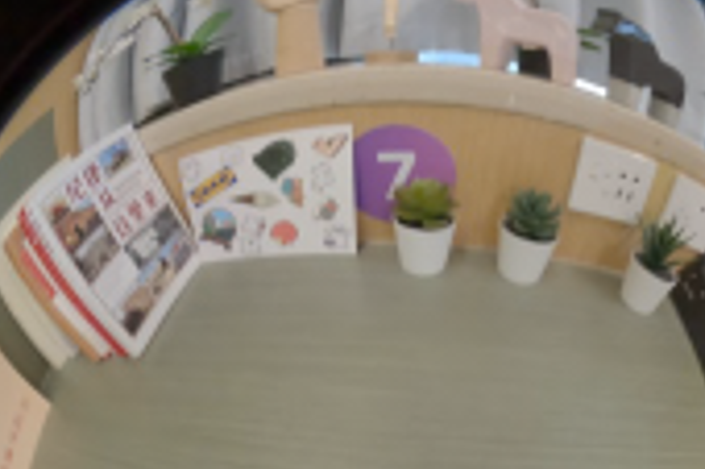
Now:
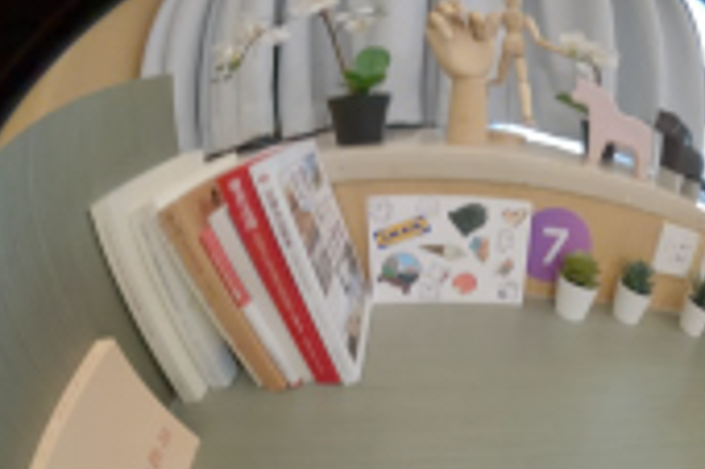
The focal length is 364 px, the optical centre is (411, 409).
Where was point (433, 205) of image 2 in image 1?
[237, 152]
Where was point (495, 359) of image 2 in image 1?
[270, 329]
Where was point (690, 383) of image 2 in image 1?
[589, 387]
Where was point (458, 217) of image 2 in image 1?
[263, 160]
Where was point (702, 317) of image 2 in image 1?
[658, 287]
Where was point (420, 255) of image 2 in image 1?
[233, 208]
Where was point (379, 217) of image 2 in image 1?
[190, 177]
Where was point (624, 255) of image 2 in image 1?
[515, 183]
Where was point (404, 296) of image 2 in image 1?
[226, 253]
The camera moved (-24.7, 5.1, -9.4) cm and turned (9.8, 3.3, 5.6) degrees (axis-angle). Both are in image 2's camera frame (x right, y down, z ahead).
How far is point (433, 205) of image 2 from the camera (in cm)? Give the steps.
In image 1: (237, 152)
Lens distortion: too large to triangulate
Depth ≈ 39.2 cm
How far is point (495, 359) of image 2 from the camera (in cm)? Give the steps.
In image 1: (270, 329)
Lens distortion: too large to triangulate
Depth ≈ 40.4 cm
